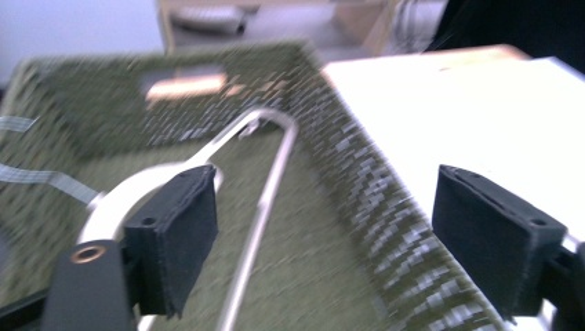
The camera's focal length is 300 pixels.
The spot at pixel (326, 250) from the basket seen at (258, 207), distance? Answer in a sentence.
The estimated distance from the basket seen at (258, 207) to the spot at pixel (326, 250) is 8.1 cm.

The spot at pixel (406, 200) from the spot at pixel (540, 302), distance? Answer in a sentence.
The estimated distance from the spot at pixel (540, 302) to the spot at pixel (406, 200) is 13.4 cm.

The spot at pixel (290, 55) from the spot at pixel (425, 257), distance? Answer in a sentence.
The estimated distance from the spot at pixel (425, 257) to the spot at pixel (290, 55) is 24.5 cm.

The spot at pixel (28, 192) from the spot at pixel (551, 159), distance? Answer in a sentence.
The estimated distance from the spot at pixel (551, 159) to the spot at pixel (28, 192) is 59.8 cm.

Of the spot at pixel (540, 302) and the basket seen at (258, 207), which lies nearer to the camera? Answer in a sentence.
Comparing how far the spot at pixel (540, 302) and the basket seen at (258, 207) are from the camera, the nearer is the spot at pixel (540, 302).

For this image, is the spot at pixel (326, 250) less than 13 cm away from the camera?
no

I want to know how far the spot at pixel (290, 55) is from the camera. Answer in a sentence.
From the viewpoint of this photo, the spot at pixel (290, 55) is 33.2 cm away.

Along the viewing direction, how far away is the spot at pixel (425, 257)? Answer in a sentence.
The picture puts the spot at pixel (425, 257) at a depth of 19.3 cm.

